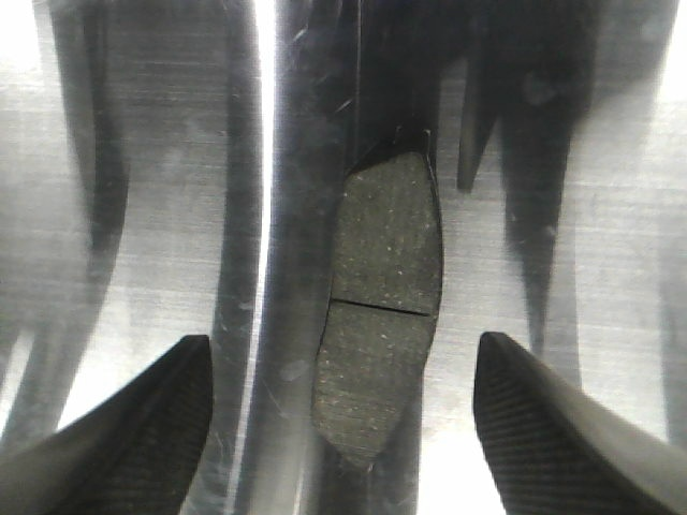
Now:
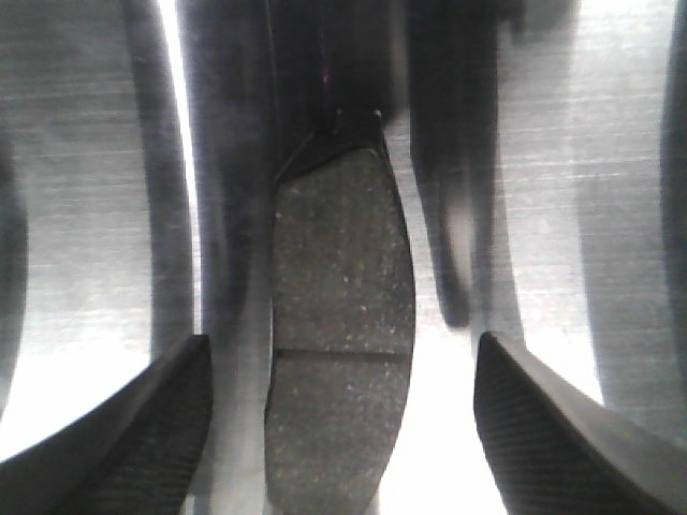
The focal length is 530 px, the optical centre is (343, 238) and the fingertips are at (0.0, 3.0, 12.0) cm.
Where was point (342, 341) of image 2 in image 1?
[382, 297]
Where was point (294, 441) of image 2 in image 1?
[336, 375]
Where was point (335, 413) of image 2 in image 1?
[370, 355]
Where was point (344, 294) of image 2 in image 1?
[386, 260]
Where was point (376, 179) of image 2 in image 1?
[419, 175]
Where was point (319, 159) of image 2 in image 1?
[380, 158]
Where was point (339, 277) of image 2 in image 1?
[384, 246]
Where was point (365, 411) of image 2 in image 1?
[393, 357]
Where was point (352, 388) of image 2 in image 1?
[385, 337]
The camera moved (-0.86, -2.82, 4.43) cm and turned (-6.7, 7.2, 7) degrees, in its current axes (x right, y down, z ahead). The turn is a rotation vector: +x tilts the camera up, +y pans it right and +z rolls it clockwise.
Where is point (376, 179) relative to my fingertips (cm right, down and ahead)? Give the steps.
Match in image 1: (419, 175)
Lens distortion: small
Without the rotation = (419, 175) rotated by (6.7, -7.2, -7) degrees = (341, 107)
Disparity in y = 107 − 179 = -72 px
Pixels from centre = 107 − 238 = -131 px
Depth = (focal length × move down − pixels from centre × move ahead) / disparity = (530 × (-2.82) − (-131) × 4.43) / (-72) = (-1494.6 − (-580.33)) / (-72) = -914.27 / (-72) = 12.7 cm
Right of the camera = (x − centre x) × depth / focal length = (376 − 343) × 12.7 / 530 = 0.8 cm
Down from the camera = (y − centre y) × depth / focal length = (179 − 238) × 12.7 / 530 = -1.4 cm
Offset = (right, down, depth) − fingertips = (0.8, -1.4, 12.7) − (0.0, 3.0, 12.0) = (0.8, -4.4, 0.7) cm
Between the fingers? no
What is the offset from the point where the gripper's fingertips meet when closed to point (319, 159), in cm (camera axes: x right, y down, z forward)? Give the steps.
Match in image 1: (380, 158)
Lens distortion: small
Without the rotation = (380, 158) rotated by (6.7, -7.2, -7) degrees = (299, 93)
Disparity in y = 93 − 159 = -66 px
Pixels from centre = 93 − 238 = -145 px
Depth = (focal length × move down − pixels from centre × move ahead) / disparity = (530 × (-2.82) − (-145) × 4.43) / (-66) = (-1494.6 − (-642.35)) / (-66) = -852.25 / (-66) = 12.9 cm
Right of the camera = (x − centre x) × depth / focal length = (319 − 343) × 12.9 / 530 = -0.6 cm
Down from the camera = (y − centre y) × depth / focal length = (159 − 238) × 12.9 / 530 = -1.9 cm
Offset = (right, down, depth) − fingertips = (-0.6, -1.9, 12.9) − (0.0, 3.0, 12.0) = (-0.6, -4.9, 0.9) cm
Between the fingers? no
